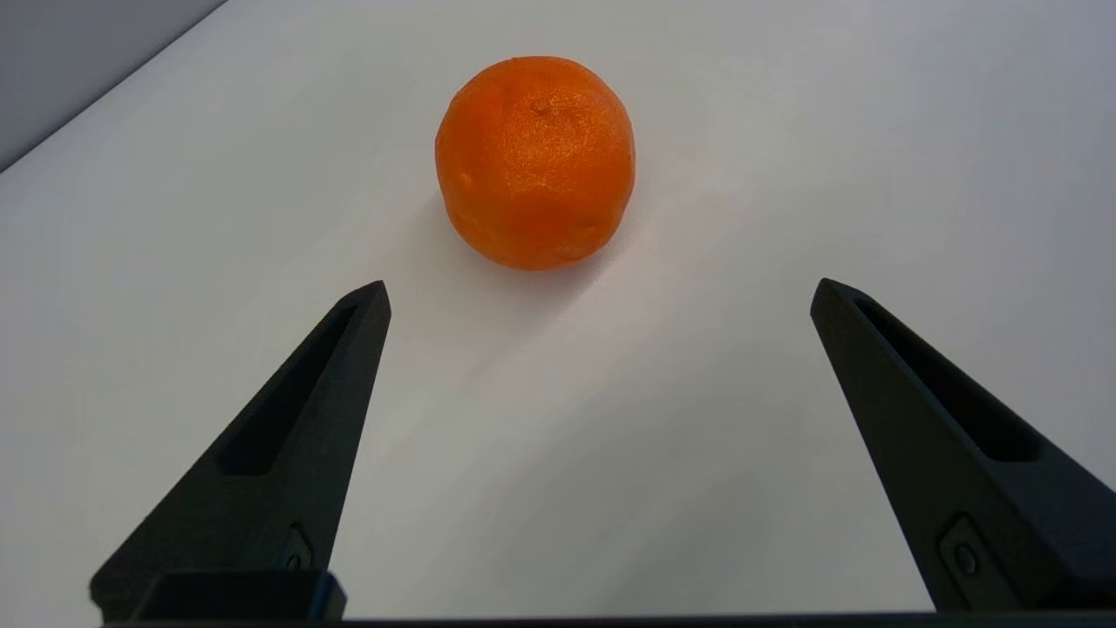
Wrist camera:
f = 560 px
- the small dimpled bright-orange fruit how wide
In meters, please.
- 0.069 meters
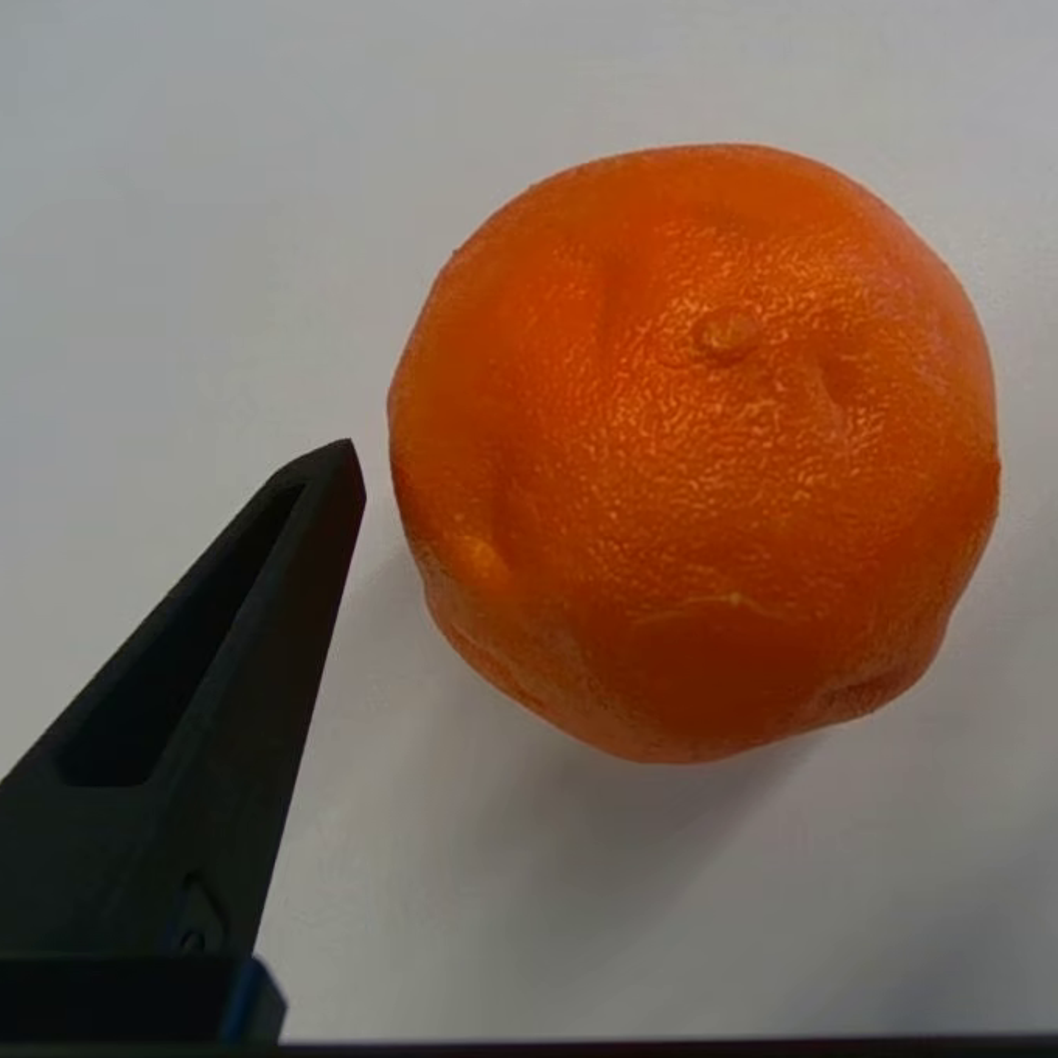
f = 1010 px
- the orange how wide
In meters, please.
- 0.066 meters
